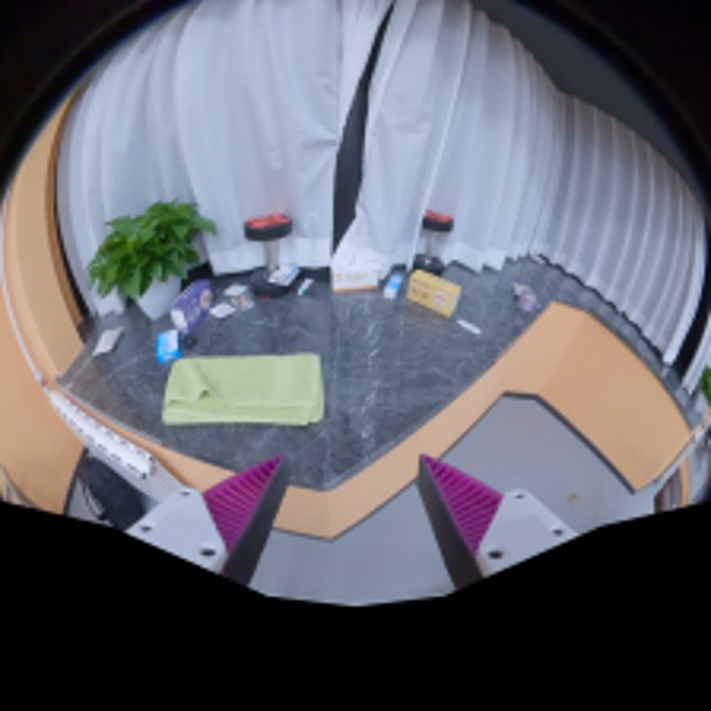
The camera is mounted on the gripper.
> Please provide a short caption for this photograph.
Gripper facing a dark surface with assorted household items
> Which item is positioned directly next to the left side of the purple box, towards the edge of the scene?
A leafy green plant in a white pot is next to the purple box.
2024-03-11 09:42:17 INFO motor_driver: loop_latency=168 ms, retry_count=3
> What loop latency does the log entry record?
168 ms
> Which of the two, the dark speckled table seen at [382, 366] or the yellowish box seen at [433, 293], is further from the camera?
Looking at the dark speckled table seen at [382, 366] and the yellowish box seen at [433, 293], the one further back is the yellowish box.
> Where along the depth axis is the light green towel seen at [245, 388], counting from the camera in inches? Round it.
The estimated depth of the light green towel seen at [245, 388] from the camera is 24 in.
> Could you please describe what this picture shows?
A fisheye view shows a two-fingered gripper with purple ridged pads in front of a dark, wood-edged surface holding a folded cloth, several small boxes and a plant, with white curtains behind.
